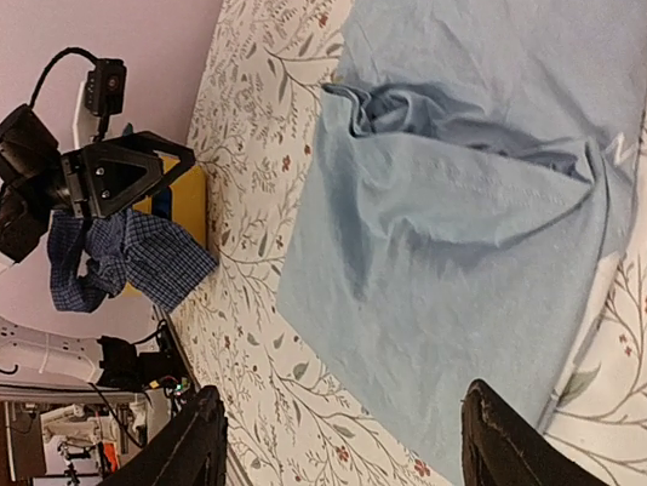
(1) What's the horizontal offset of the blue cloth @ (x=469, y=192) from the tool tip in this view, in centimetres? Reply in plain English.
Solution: The side offset from the fingertips to the blue cloth @ (x=469, y=192) works out to 6.9 centimetres to the right.
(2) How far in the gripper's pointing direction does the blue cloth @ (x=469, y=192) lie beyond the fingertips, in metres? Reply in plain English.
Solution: The fingertips would come level with the blue cloth @ (x=469, y=192) after a forward move of 0.129 metres.
